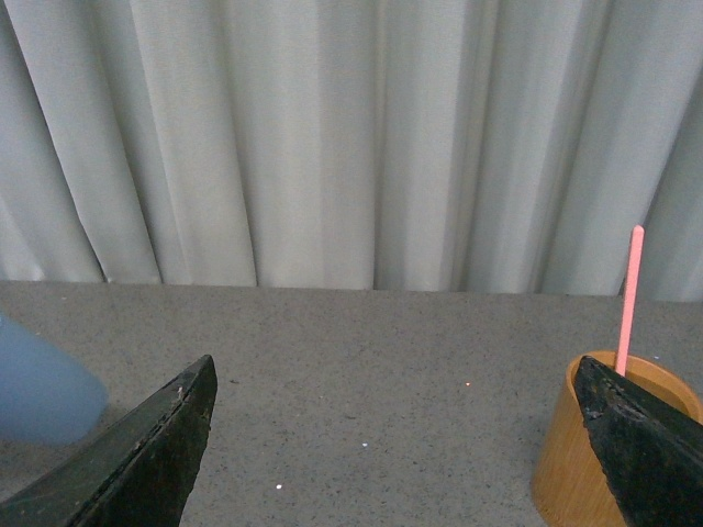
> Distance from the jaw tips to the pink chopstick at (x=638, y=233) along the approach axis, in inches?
8.3 inches
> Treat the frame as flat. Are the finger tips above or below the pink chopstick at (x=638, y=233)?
below
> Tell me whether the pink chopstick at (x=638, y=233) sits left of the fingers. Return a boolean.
false
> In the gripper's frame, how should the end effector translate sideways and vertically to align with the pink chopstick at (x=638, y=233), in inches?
right by 7.9 inches, then down by 2.6 inches
